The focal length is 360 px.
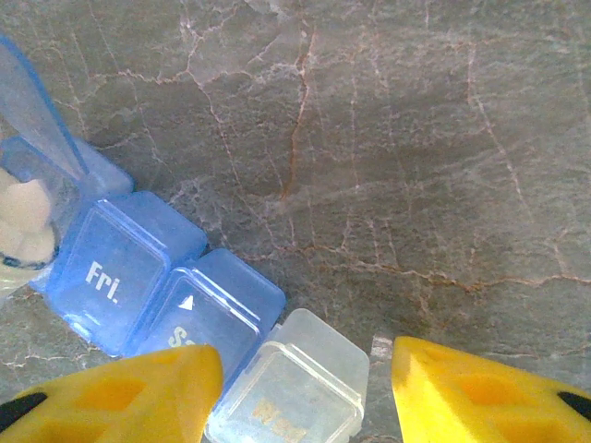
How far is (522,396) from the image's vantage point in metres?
0.064

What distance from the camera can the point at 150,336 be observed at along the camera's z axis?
92mm

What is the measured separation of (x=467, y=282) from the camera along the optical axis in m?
0.090

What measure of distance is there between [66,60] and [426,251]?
0.118 m

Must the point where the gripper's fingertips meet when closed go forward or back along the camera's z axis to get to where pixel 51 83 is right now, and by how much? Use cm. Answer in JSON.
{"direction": "forward", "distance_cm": 1.8}

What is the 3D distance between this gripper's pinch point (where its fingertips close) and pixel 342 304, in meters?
0.018

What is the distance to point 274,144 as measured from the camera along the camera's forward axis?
9.6 cm

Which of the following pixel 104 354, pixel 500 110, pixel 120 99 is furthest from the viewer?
pixel 104 354

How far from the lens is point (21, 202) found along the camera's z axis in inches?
3.30

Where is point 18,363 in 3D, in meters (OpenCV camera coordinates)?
(-0.115, 0.059, 0.147)

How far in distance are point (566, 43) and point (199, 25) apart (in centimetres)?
8.5

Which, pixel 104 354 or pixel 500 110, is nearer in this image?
pixel 500 110

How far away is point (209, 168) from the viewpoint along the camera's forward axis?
0.103m

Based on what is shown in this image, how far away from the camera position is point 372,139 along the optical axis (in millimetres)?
89

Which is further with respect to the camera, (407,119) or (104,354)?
(104,354)

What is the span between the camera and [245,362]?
0.088m

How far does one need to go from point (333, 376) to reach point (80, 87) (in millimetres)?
110

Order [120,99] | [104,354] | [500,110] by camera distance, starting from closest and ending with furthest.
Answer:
1. [500,110]
2. [120,99]
3. [104,354]

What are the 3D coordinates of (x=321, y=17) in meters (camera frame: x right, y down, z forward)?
(0.005, -0.048, 0.086)

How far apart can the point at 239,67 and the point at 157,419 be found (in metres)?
0.081

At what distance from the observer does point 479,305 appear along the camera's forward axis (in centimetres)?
9.1

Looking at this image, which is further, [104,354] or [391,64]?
[104,354]

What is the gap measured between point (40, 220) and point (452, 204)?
0.099 m

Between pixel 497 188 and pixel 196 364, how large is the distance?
8.0 centimetres

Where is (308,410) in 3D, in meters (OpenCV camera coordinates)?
(0.002, 0.046, 0.085)

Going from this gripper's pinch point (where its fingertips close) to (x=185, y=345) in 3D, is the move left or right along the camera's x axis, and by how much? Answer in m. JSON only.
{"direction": "left", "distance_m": 0.030}

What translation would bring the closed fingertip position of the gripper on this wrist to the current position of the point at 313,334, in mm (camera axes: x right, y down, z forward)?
(3, -4, 2)
